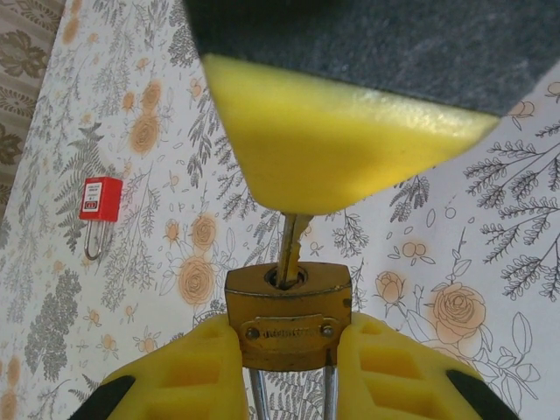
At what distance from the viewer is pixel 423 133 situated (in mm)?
40

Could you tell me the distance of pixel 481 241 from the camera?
0.626 feet

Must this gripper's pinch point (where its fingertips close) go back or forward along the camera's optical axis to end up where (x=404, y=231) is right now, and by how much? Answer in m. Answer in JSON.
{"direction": "forward", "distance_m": 0.119}

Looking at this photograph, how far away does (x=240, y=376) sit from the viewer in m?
0.071

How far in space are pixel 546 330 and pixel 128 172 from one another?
369 mm

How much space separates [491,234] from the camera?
189 millimetres

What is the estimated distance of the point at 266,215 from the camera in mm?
266

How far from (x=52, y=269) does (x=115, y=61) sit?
0.863 feet

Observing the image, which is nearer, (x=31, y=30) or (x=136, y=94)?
(x=136, y=94)

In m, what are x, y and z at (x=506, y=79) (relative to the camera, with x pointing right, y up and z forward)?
(0.025, 0.015, 0.037)

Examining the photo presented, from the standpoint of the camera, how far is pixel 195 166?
313mm

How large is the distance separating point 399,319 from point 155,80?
0.334 meters

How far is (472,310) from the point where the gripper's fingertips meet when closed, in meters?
0.141

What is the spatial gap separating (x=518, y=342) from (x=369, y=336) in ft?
0.481

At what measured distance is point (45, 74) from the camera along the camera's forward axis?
19.73 inches

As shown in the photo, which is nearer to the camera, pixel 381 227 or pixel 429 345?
pixel 429 345

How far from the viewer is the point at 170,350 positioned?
0.074 m

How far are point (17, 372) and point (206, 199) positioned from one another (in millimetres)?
342

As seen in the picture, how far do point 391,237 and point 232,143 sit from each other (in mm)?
187

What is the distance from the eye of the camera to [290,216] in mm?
72

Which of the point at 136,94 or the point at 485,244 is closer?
the point at 485,244

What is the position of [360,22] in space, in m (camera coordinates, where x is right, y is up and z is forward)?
(0.008, 0.019, 0.033)

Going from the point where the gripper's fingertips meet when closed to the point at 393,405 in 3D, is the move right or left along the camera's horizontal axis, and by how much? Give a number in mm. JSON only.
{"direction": "right", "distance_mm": 17}

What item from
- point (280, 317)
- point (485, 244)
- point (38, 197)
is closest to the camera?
point (280, 317)

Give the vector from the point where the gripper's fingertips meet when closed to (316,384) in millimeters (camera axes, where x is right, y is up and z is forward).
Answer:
(20, -81, 130)

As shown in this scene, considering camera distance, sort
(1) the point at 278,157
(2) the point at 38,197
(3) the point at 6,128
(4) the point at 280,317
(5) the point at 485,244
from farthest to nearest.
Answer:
1. (3) the point at 6,128
2. (2) the point at 38,197
3. (5) the point at 485,244
4. (4) the point at 280,317
5. (1) the point at 278,157

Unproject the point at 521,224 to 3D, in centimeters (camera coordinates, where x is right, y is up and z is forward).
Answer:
(12.9, -0.8, 18.3)
